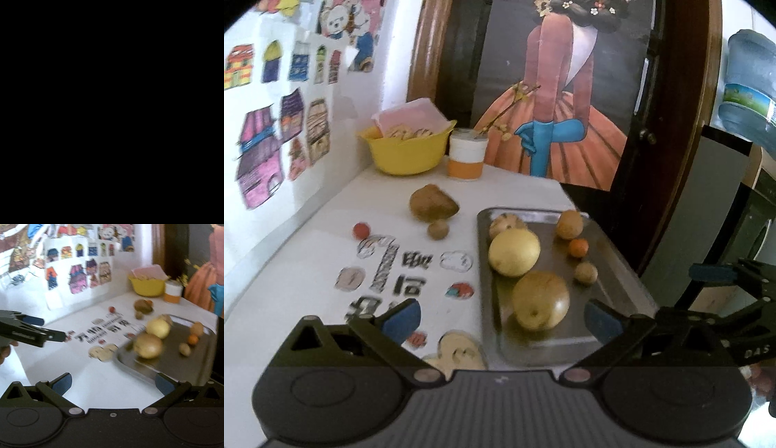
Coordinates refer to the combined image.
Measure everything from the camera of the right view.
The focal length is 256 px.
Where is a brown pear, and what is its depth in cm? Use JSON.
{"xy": [540, 300], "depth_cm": 21.7}
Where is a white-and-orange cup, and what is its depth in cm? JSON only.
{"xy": [466, 158], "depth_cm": 51.8}
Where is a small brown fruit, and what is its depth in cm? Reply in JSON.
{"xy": [585, 272], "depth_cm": 30.0}
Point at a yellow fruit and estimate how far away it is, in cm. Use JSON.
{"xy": [514, 252], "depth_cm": 28.2}
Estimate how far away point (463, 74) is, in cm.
71.4
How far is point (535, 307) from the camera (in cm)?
21.5
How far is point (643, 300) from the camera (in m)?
0.276
